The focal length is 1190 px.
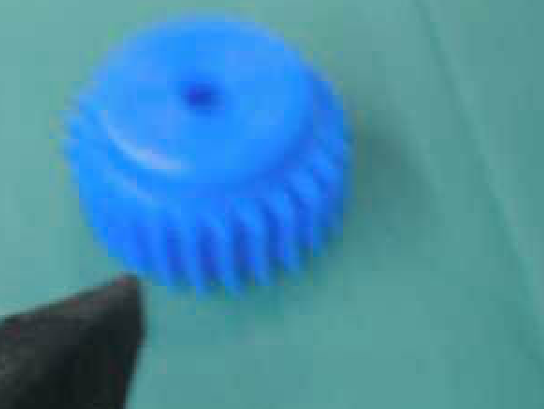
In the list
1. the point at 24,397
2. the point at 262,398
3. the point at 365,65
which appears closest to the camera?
the point at 24,397

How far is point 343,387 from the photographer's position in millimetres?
322

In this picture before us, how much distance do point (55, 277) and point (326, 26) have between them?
134mm

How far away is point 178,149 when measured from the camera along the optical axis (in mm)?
322

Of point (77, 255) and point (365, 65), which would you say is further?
point (365, 65)

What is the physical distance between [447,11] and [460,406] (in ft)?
0.525

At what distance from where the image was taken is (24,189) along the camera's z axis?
1.227ft

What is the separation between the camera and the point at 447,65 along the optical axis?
1.318ft

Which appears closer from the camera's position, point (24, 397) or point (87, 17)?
point (24, 397)

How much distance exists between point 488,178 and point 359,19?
0.277 ft

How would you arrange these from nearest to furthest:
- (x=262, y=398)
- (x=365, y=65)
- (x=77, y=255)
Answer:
(x=262, y=398) < (x=77, y=255) < (x=365, y=65)

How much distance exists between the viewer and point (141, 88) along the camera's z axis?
1.105ft

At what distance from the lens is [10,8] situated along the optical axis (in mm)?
430

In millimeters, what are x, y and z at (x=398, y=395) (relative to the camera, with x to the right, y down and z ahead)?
(34, 52, 319)

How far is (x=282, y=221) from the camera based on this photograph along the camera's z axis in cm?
33.0

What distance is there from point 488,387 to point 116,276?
4.43 inches

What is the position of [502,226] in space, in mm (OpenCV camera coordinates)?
(69, 6, 355)

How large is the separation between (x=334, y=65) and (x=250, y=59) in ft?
0.222

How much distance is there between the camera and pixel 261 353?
1.084ft

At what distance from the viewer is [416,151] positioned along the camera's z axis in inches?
14.82

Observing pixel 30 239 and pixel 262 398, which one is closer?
pixel 262 398

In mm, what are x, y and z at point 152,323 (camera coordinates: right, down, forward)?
(-34, 34, 339)

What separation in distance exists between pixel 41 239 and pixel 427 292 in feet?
0.381
